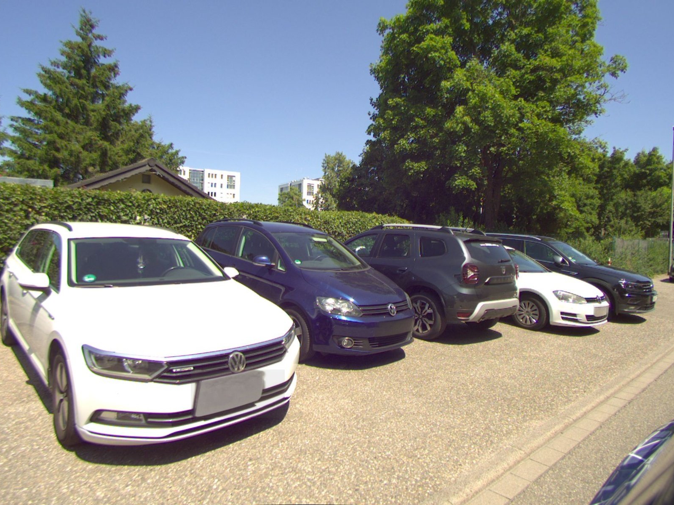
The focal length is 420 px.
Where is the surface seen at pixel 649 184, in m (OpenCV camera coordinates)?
(40.23, -8.42, 57.17)

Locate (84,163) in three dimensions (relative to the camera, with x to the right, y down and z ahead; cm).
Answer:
(-1132, -386, 1793)

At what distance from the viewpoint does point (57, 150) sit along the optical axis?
59.2 feet

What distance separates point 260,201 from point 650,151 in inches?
2591

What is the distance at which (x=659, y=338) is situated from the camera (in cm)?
770

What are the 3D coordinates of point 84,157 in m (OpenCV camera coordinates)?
(-11.48, -4.17, 18.16)

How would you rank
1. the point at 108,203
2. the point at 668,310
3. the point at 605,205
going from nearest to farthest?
the point at 108,203 < the point at 668,310 < the point at 605,205

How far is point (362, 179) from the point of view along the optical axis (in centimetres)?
2406

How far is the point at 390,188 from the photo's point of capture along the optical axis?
19893 millimetres

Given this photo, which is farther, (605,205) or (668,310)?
(605,205)

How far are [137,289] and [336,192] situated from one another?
77.5 feet

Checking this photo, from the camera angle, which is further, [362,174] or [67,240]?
[362,174]

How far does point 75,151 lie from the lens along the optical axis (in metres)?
17.5

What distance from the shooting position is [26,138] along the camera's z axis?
61.4 ft

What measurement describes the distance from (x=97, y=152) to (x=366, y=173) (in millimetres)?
14671

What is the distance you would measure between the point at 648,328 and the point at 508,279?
165 inches

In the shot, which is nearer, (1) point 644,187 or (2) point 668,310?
(2) point 668,310

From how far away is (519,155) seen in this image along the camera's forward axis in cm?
1913

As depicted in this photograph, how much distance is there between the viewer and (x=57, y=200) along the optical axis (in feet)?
23.0

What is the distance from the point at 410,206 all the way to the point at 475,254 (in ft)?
58.6

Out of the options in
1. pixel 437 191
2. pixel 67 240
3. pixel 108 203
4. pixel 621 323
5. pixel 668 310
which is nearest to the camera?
pixel 67 240

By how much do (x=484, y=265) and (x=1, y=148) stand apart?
22713mm

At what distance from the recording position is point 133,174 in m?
10.4
